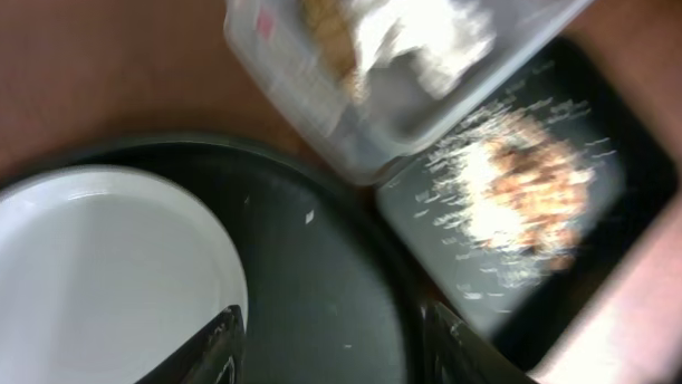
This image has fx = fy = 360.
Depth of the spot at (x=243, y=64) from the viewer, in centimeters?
31.1 centimeters.
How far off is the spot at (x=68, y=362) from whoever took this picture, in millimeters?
230 millimeters.
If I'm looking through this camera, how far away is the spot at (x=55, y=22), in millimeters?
284 millimeters.
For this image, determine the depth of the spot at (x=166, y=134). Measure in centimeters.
26.1 centimeters.
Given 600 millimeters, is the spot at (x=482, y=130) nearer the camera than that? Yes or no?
Yes.
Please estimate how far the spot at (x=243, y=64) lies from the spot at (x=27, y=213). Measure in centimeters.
19.2 centimeters.
